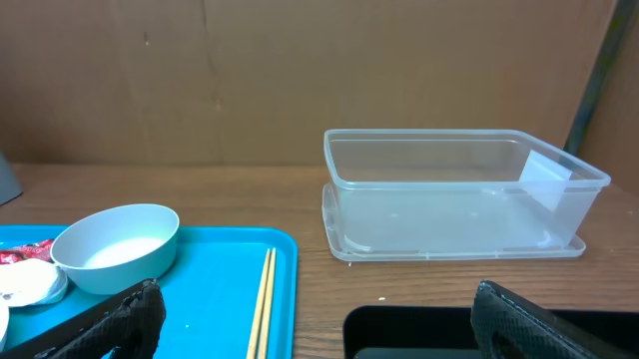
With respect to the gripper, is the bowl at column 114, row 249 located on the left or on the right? Left.
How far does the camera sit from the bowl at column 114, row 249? 38.6 cm.
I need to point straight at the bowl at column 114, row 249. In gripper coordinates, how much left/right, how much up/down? 24.5 cm to the left, then 16.8 cm down.
